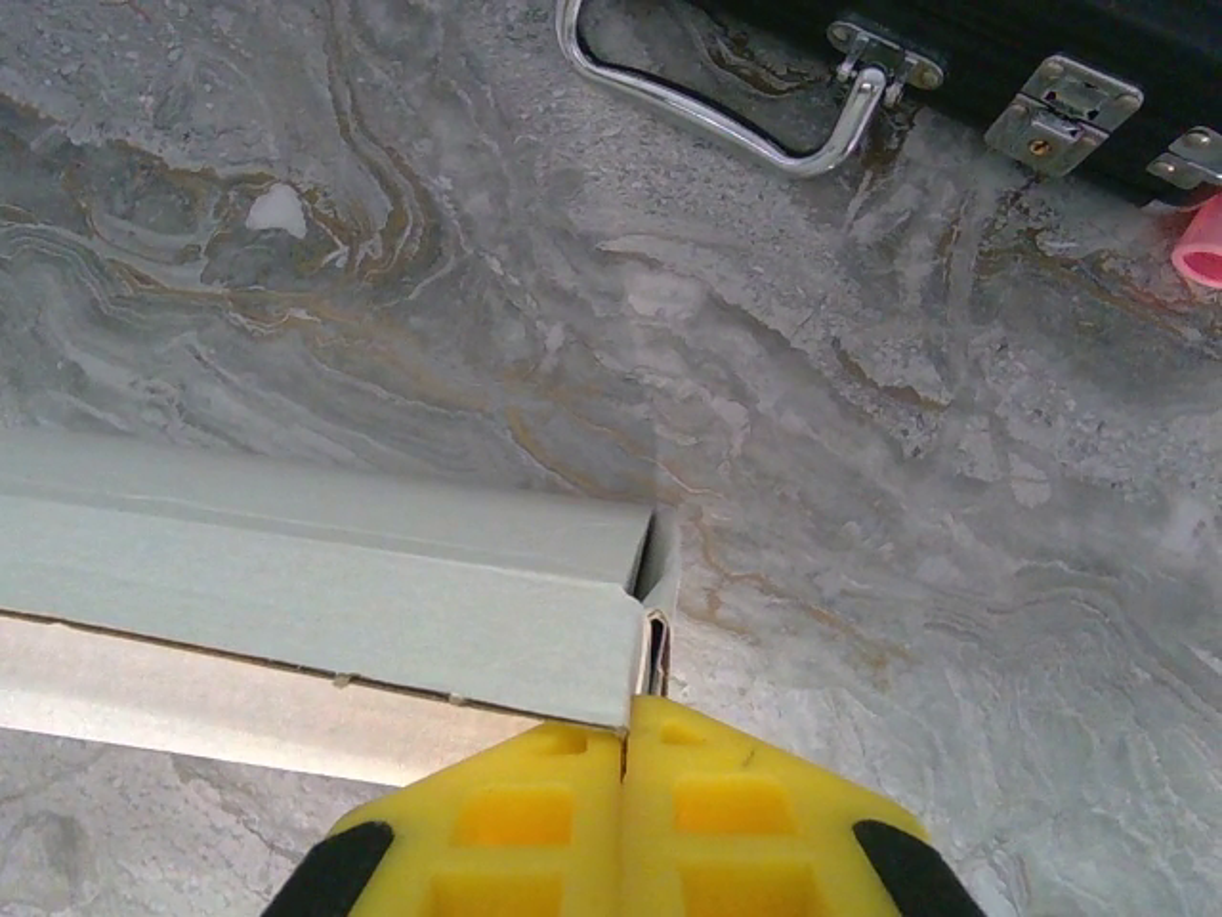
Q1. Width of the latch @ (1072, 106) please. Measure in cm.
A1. Somewhere near 2.7 centimetres.

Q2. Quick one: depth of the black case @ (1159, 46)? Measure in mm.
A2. It's 175 millimetres away.

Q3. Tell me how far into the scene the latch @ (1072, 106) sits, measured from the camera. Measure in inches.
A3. About 7.7 inches.

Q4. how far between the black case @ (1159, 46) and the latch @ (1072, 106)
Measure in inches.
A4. ~0.9 inches

